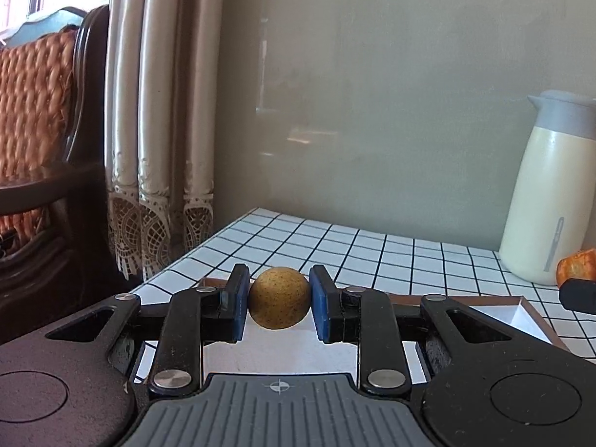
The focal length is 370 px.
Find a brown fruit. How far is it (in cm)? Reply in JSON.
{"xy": [587, 263], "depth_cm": 15.7}
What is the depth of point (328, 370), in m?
0.278
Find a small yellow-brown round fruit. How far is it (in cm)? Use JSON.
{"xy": [278, 299], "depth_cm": 12.3}
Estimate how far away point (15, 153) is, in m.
0.674
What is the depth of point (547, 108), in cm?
40.0
